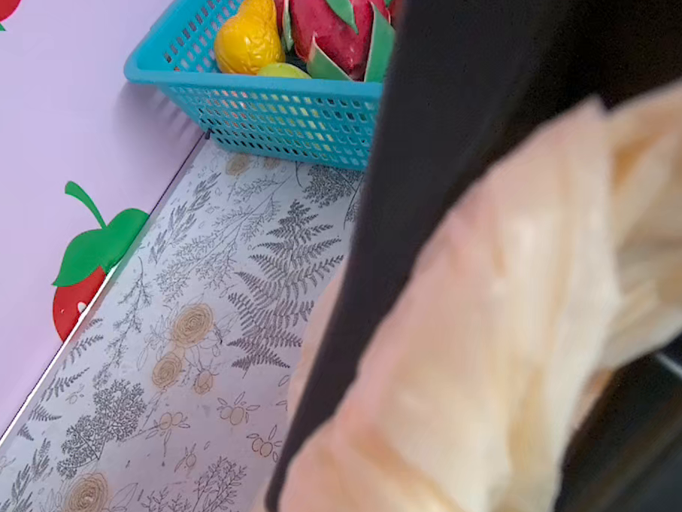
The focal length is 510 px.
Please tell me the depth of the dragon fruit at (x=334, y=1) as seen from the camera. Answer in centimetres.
The camera is 46 cm from the dragon fruit at (x=334, y=1).
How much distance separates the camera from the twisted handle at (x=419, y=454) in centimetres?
Somewhere near 5 cm.
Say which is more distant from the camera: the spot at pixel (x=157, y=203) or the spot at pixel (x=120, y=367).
Probably the spot at pixel (x=157, y=203).
